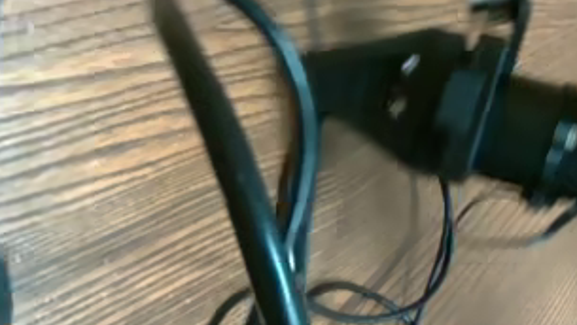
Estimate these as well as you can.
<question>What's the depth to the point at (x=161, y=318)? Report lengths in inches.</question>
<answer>Approx. 10.8 in</answer>
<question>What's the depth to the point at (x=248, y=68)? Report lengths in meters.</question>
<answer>Approx. 0.325 m</answer>
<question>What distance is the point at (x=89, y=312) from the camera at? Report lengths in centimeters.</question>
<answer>Approx. 25.2 cm</answer>
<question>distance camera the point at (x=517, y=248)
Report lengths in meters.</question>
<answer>Approx. 0.536 m</answer>
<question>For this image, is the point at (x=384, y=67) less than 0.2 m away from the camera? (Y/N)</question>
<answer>N</answer>
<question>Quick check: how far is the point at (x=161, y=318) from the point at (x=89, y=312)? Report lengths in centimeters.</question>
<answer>Approx. 3.4 cm</answer>
